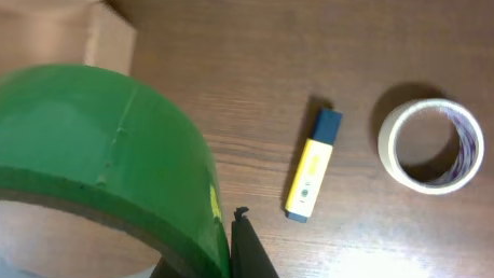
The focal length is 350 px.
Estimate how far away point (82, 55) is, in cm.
36.8
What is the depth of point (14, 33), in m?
0.37
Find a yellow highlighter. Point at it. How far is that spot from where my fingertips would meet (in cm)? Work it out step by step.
Where the fingertips would meet: pixel (216, 234), depth ≈ 9.5 cm
Yellow highlighter: pixel (312, 167), depth ≈ 34.5 cm
Forward = object depth - fingertip depth = 34.5 - 9.5 = 25.0 cm
Right of the fingertips ≈ 9.4 cm
Down from the fingertips ≈ 2.6 cm
Distance = sqrt(forward^2 + right^2 + down^2) = sqrt(25.0^2 + 9.4^2 + 2.6^2) = 26.8 cm
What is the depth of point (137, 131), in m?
0.08
